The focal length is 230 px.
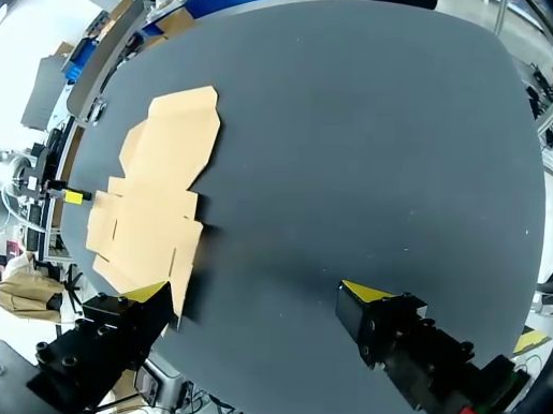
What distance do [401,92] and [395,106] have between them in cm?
2.5

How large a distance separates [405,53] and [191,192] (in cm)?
37.4

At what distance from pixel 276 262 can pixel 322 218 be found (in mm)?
69

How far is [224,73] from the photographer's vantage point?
33.6cm

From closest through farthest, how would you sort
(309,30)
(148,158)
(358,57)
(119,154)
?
(358,57), (309,30), (148,158), (119,154)

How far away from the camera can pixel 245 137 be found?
0.953 ft

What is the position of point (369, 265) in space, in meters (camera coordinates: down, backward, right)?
(0.058, -0.209, 0.094)

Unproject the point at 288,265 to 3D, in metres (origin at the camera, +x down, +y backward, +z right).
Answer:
(0.063, -0.238, 0.013)

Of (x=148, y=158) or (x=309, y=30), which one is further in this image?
(x=148, y=158)

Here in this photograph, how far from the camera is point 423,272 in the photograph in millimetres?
186

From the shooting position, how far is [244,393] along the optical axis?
0.222m

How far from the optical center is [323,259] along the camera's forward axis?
0.226 m

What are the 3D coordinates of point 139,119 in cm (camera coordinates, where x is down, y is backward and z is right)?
(-20.0, -41.5, -30.6)

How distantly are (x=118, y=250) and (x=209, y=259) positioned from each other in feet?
0.774

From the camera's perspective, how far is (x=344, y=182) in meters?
0.234

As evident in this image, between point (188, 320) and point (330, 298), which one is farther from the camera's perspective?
point (188, 320)

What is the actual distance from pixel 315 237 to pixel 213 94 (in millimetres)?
275

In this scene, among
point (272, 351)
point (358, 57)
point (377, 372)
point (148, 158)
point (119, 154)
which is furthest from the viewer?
point (119, 154)

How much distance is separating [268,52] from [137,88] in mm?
393

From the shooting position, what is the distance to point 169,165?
33.7 cm

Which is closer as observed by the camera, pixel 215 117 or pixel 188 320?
pixel 188 320

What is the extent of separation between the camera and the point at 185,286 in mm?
279

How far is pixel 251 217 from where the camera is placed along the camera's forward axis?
0.870 ft
